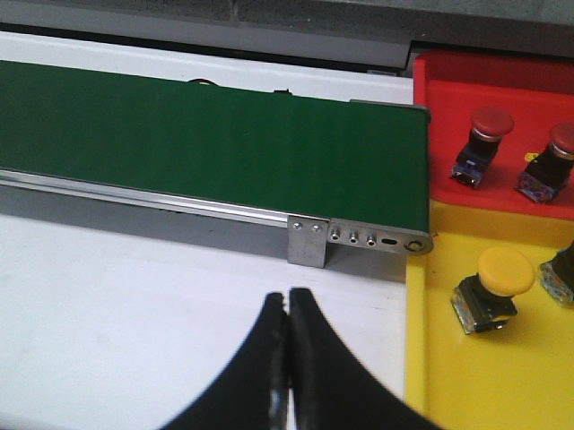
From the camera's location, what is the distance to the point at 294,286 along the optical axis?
0.388 m

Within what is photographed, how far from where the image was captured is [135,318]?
1.213 ft

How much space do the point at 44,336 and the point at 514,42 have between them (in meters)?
0.561

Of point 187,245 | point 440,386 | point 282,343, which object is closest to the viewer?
point 282,343

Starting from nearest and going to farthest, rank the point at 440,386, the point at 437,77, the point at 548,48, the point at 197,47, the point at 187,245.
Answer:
1. the point at 440,386
2. the point at 187,245
3. the point at 548,48
4. the point at 437,77
5. the point at 197,47

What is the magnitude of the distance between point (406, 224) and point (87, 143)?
0.944ft

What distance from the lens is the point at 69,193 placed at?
1.252 feet

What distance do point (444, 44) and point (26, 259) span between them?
1.676 ft

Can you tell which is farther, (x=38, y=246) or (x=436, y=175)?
(x=436, y=175)

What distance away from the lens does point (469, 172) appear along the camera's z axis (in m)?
0.440

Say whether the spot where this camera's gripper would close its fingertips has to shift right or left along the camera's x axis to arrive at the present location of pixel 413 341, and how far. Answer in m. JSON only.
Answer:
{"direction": "right", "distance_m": 0.093}

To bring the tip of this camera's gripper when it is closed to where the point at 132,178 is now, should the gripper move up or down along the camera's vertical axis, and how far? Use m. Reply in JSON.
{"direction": "up", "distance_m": 0.054}

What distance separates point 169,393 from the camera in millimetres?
331

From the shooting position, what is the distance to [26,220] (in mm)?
437

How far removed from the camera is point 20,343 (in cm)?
35.6

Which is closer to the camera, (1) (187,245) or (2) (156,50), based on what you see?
(1) (187,245)

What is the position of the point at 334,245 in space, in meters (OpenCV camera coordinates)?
(0.048, 0.039, 0.414)

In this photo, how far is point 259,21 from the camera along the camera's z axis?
0.559 m

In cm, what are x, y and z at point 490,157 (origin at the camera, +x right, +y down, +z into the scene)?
(19.6, -4.5, 42.4)

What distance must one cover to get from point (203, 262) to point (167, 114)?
14.7cm

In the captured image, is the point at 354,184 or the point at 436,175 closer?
the point at 354,184

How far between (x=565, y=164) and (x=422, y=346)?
0.216 meters

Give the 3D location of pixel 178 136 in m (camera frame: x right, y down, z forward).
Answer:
(-0.098, -0.063, 0.407)

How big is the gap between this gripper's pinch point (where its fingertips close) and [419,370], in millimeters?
237

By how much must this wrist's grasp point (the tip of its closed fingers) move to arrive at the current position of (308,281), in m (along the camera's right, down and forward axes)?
(0.019, 0.036, 0.274)

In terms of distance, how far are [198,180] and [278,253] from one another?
0.101 meters

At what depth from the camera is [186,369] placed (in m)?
0.343
